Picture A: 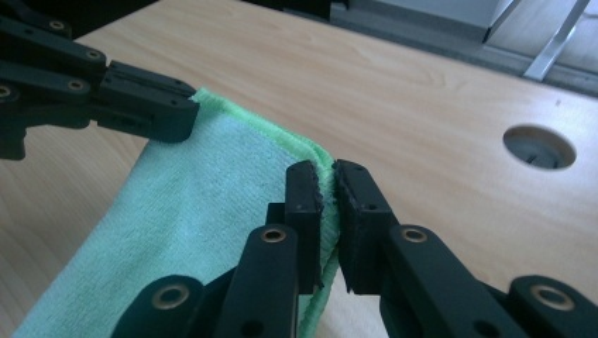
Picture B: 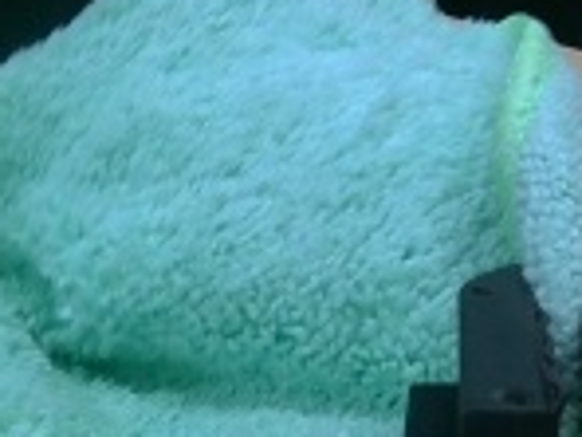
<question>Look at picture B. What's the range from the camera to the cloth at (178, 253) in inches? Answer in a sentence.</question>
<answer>That's 5.5in.</answer>
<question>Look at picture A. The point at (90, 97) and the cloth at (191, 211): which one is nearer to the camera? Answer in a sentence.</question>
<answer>The cloth at (191, 211) is closest.</answer>
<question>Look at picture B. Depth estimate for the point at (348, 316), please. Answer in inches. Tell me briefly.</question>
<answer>Close to 4.9in.</answer>
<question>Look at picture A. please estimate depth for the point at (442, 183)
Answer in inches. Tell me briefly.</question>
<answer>9.0in or so.</answer>
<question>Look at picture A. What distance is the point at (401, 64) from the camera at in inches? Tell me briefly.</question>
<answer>About 12.9in from the camera.</answer>
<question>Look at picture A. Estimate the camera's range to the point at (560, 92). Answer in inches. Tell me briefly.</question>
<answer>About 11.1in.</answer>
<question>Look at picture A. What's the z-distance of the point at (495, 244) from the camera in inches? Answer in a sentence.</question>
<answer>I'd say 7.7in.</answer>
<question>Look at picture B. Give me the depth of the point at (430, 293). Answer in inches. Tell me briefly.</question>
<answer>4.8in from the camera.</answer>
